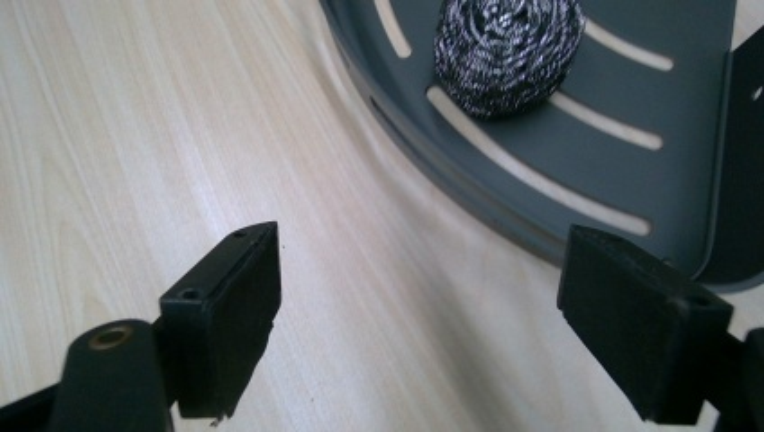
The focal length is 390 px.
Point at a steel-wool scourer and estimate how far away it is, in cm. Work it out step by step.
Position in the image: (509, 53)
Endpoints: (435, 60), (572, 60)
Size in pixels = 572 - 435 = 137 px
Physical size ≈ 5.5 cm
Depth = focal length * physical size / size in pixels = 390 * 5.5 / 137 = 15.7 cm
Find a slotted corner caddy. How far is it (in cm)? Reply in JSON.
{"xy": [631, 162], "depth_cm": 17.2}
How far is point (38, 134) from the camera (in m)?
0.213
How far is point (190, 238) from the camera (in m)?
0.191
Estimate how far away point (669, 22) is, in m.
0.184
